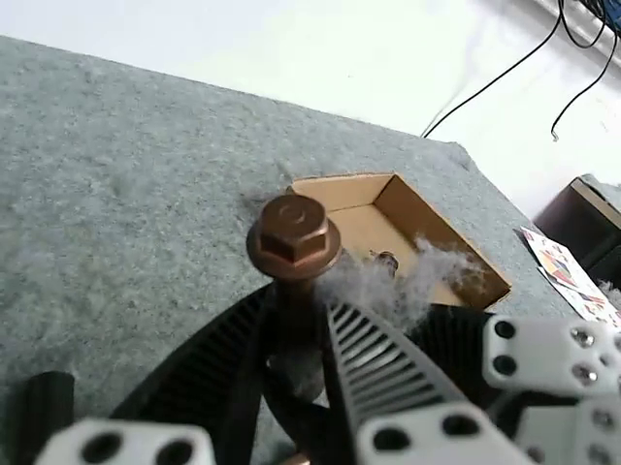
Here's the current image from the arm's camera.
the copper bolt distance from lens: 9.8 centimeters
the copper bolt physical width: 2.1 centimeters
